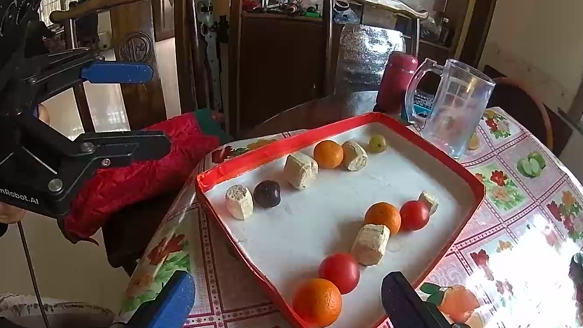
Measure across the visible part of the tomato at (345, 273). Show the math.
Actual span ≈ 3.2 cm
Edge pixels: (325, 258), (358, 283)
Span in the image = √((358 - 325)² + (283 - 258)²) = 41 px
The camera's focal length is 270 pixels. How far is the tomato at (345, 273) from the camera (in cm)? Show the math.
Depth = focal length × actual span / span in the image = 270 × 3.2 / 41 = 21.1 cm
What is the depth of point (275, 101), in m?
1.28
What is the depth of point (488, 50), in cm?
121.7
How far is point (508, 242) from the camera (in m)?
0.26
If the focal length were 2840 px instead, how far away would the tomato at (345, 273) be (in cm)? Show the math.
Depth = focal length × actual span / span in the image = 2840 × 3.2 / 41 = 221.7 cm
